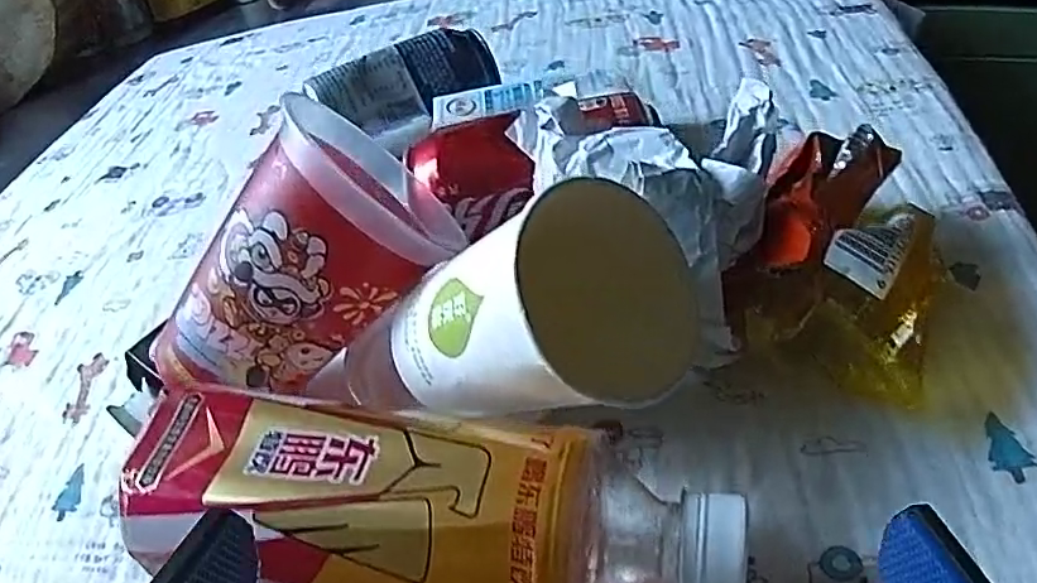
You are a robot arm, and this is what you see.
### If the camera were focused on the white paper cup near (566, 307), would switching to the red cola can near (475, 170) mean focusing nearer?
No.

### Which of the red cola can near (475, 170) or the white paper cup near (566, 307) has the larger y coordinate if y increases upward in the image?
The red cola can.

